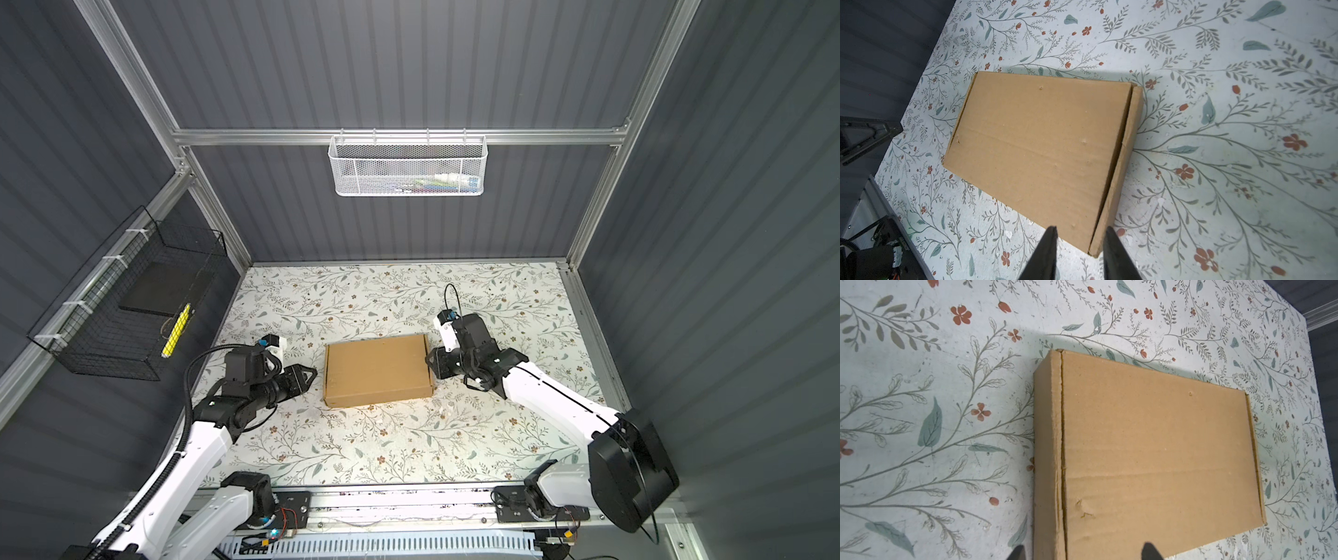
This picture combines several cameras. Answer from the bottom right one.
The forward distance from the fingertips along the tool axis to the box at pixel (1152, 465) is 0.111 m.
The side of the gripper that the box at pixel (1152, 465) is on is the right.
